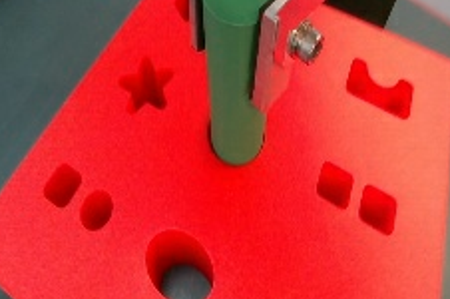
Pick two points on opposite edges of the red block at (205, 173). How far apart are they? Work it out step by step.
Real span ≈ 24.4 cm
Opposite edges: (25, 160), (446, 192)
Apparent span = √((446 − 25)² + (192 − 160)²) = 422 px
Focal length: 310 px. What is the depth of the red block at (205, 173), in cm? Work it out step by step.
Depth = focal length × real span / apparent span = 310 × 24.4 / 422 = 17.9 cm
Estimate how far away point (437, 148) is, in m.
0.187
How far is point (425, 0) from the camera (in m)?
0.063
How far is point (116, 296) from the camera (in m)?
0.153
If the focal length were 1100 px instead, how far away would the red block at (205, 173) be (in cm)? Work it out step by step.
Depth = focal length × real span / apparent span = 1100 × 24.4 / 422 = 63.6 cm
